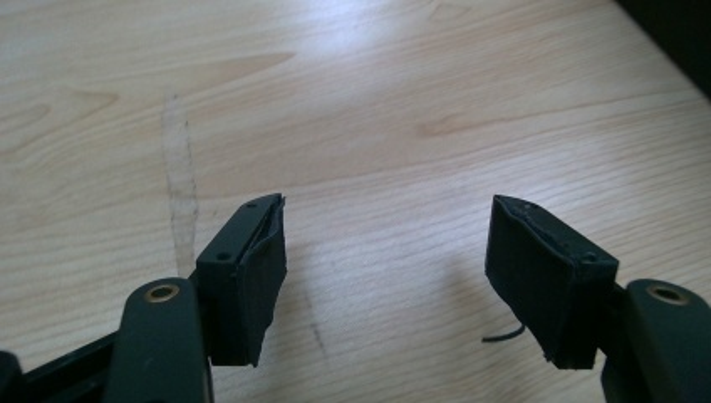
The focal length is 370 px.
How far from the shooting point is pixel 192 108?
142 mm

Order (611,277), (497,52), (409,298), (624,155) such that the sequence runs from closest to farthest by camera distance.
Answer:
(611,277), (409,298), (624,155), (497,52)

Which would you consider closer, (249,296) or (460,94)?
(249,296)

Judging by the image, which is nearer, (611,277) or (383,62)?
(611,277)

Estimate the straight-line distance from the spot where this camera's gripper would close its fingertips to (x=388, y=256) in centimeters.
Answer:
1.1

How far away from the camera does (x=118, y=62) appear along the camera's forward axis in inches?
5.96

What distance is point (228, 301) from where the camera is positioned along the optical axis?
0.07 m

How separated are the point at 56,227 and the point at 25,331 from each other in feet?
0.11

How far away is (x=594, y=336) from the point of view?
6.7 cm

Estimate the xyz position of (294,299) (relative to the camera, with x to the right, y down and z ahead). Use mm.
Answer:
(-19, 30, 112)

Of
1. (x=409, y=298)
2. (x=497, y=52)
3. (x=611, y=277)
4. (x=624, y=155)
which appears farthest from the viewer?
(x=497, y=52)

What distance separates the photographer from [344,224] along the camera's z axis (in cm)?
12.2

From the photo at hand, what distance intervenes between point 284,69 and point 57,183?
0.09 m

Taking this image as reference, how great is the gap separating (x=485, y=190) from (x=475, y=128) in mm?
26

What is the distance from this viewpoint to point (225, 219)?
0.12 metres

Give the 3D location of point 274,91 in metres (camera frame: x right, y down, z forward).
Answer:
(-0.033, -0.044, 0.145)

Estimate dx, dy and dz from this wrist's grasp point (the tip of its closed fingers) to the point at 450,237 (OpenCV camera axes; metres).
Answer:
(0.022, 0.004, 0.007)

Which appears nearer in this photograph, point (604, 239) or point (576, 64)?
point (604, 239)

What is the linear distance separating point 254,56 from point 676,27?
0.17m

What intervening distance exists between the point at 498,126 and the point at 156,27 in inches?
6.00

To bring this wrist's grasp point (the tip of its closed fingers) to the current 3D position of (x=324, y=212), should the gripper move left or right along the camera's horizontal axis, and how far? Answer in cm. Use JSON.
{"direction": "left", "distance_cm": 2.0}

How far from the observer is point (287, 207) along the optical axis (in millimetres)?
124

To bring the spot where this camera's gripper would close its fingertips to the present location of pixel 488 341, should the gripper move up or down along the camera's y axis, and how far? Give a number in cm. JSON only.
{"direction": "down", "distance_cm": 3.4}

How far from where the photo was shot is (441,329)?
4.26 inches

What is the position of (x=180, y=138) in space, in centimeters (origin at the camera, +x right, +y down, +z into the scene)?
(-6.6, -2.4, 13.6)

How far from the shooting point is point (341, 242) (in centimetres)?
12.0

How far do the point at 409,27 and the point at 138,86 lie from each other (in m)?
0.12
